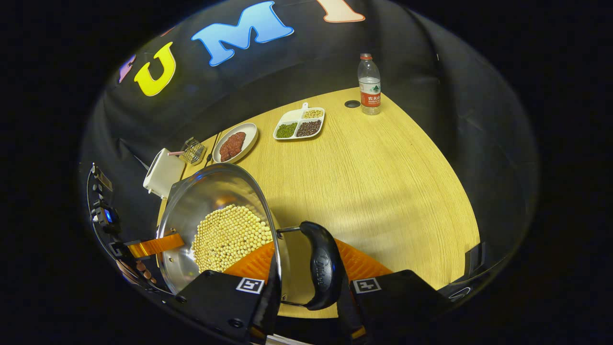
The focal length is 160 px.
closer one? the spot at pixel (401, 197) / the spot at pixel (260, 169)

spot at pixel (401, 197)

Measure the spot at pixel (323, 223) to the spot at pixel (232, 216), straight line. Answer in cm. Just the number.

16.4

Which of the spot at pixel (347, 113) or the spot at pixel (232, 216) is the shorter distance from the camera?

spot at pixel (232, 216)

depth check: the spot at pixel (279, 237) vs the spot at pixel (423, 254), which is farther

spot at pixel (423, 254)

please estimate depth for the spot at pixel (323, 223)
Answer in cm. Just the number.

27.7

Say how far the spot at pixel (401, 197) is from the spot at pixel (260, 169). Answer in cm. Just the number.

35.8

